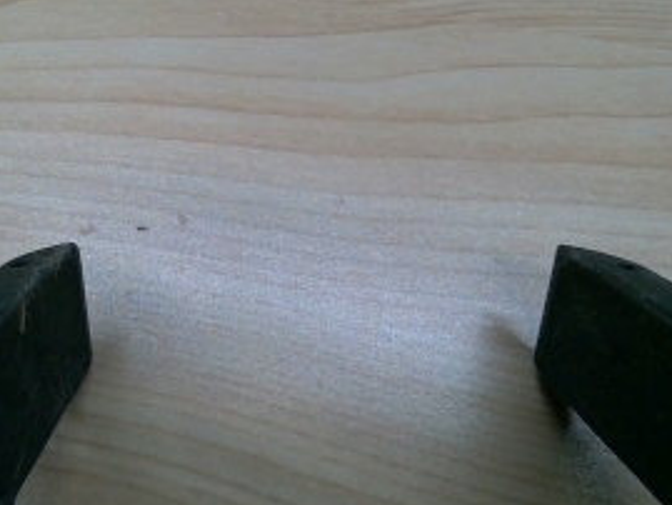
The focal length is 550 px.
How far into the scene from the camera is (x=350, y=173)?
120mm

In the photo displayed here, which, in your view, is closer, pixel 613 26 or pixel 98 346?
pixel 98 346

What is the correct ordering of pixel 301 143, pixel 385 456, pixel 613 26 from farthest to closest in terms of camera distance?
pixel 613 26 → pixel 301 143 → pixel 385 456

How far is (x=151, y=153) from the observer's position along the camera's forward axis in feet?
0.382

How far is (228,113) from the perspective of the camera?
12.4 cm

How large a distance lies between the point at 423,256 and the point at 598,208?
0.040 metres

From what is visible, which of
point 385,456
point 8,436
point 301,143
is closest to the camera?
point 8,436

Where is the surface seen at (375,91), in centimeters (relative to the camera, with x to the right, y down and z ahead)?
(0.9, -3.8, 13.1)

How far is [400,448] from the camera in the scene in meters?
0.095

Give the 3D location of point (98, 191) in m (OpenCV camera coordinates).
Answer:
(-0.051, -0.013, 0.111)

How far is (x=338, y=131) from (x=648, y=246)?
0.068 m

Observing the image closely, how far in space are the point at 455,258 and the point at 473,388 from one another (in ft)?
0.085

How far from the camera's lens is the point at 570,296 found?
0.285ft

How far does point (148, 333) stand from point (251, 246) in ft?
0.087

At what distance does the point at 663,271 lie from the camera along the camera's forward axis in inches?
4.60

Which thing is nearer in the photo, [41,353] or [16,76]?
[41,353]

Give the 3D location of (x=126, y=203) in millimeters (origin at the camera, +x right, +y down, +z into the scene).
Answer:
(-44, -10, 110)

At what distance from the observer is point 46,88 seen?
0.122m

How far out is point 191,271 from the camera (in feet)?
0.344

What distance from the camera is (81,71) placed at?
125 millimetres

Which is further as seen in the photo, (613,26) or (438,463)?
(613,26)

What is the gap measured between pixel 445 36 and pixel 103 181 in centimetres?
9.2

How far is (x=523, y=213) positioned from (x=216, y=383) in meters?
0.072
